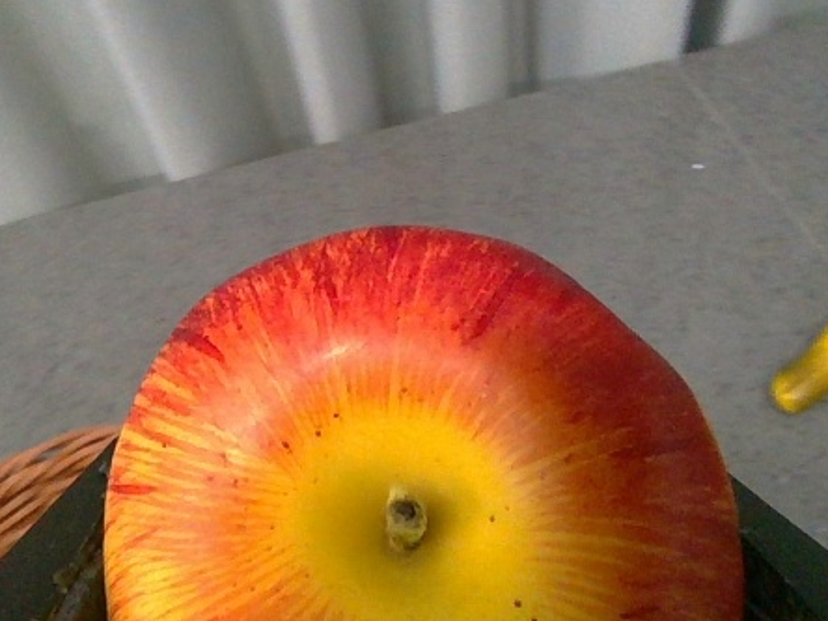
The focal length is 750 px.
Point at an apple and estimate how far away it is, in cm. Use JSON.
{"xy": [413, 483], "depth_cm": 6.8}
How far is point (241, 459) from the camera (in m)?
0.069
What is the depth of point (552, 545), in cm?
6.4
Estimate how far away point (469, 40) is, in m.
0.445
